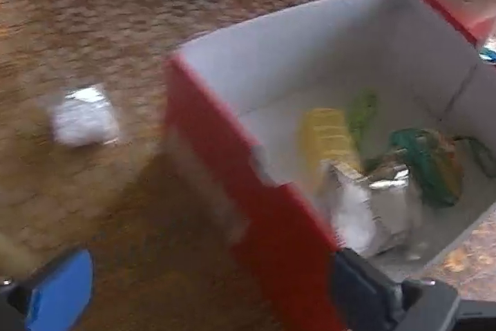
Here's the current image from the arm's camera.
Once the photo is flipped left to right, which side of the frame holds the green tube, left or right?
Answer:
left
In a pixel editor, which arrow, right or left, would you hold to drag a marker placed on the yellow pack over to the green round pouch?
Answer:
right
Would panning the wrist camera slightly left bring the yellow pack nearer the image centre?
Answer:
no
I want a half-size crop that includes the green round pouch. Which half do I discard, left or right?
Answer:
left
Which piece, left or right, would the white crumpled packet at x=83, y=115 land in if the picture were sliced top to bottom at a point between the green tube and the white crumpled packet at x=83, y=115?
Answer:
left
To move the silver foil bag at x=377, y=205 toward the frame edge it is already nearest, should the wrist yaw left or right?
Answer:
left
